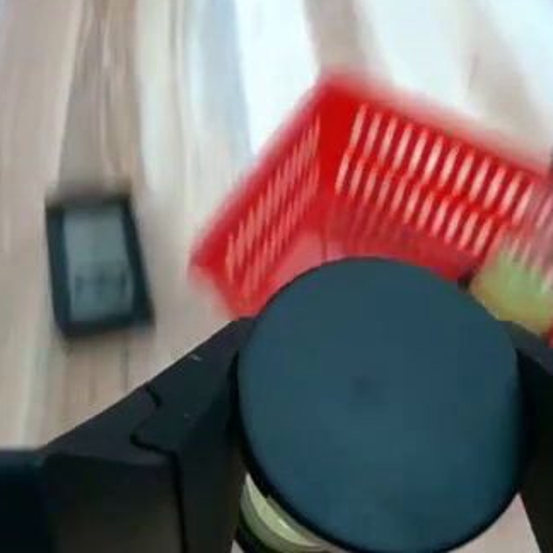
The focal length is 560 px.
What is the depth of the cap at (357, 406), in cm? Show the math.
True size ≈ 4.2 cm
Endpoints: (239, 406), (519, 406)
Apparent size = 519 - 239 = 280 px
Distance from the camera = focal length × true size / apparent size = 560 × 4.2 / 280 = 8.4 cm
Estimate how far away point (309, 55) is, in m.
0.327
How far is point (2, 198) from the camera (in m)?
0.239
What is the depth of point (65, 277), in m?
0.210
